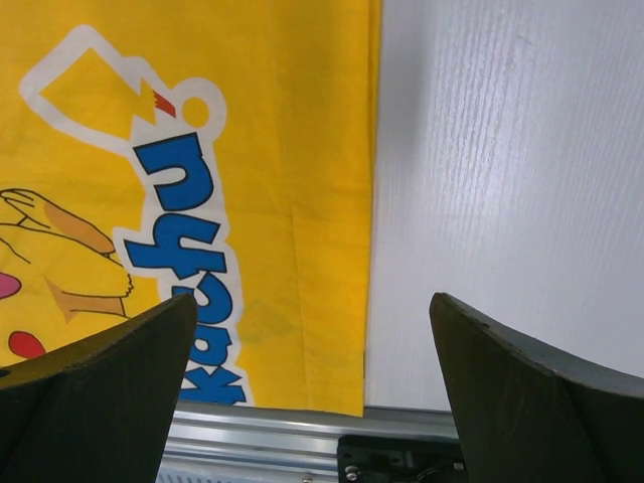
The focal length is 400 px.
| point-to-point distance the spot at column 595, row 58–the spot at column 293, row 384 (meters) | 0.279 |
| depth gap the spot at column 293, row 384 vs the spot at column 595, row 58 (meters) | 0.136 |
| range to the spot at column 355, row 253 (meters) | 0.242 |
| farther item, the spot at column 249, row 395 vs the spot at column 547, row 361 | spot at column 249, row 395 |
| the spot at column 444, row 263 to the spot at column 355, row 253 dist (meters) | 0.054 |
| depth to the spot at column 212, row 350 (meters) | 0.305 |
| estimated depth of the spot at column 444, row 263 (meters) | 0.240 |
